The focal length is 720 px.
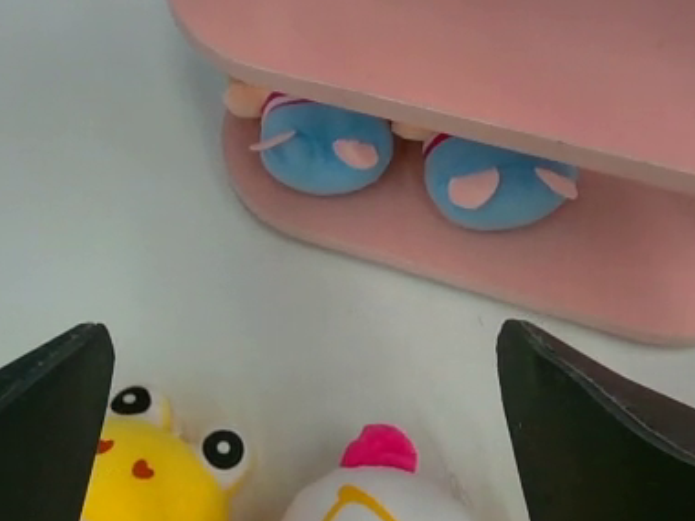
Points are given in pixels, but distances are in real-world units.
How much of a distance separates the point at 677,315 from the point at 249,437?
10.88 inches

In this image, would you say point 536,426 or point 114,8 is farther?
point 114,8

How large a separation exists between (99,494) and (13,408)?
0.284 m

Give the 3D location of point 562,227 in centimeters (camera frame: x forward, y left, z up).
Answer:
(47.9, -14.0, 2.2)

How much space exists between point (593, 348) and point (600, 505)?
389 mm

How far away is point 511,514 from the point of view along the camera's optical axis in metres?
0.426

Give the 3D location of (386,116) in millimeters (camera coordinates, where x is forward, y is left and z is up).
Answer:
(334, -18, 67)

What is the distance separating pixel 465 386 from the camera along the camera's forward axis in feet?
1.513

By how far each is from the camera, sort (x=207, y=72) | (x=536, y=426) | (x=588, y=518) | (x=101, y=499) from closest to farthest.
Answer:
(x=588, y=518) → (x=536, y=426) → (x=101, y=499) → (x=207, y=72)

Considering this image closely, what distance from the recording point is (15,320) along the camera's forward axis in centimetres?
49.1

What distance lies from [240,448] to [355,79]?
8.46 inches

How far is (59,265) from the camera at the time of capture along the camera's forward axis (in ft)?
1.670

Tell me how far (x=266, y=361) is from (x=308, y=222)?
0.099 meters

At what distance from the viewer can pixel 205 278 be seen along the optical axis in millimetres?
500

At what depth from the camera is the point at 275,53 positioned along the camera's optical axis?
338 mm

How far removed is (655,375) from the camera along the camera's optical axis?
0.460m

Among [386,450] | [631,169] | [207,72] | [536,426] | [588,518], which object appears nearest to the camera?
[588,518]

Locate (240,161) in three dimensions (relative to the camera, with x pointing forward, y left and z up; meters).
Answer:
(0.511, 0.078, 0.071)

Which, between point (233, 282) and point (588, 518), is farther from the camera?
point (233, 282)

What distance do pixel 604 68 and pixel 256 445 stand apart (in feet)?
0.958

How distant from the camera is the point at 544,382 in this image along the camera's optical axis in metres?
0.123

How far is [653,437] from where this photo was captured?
87mm

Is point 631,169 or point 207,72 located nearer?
point 631,169
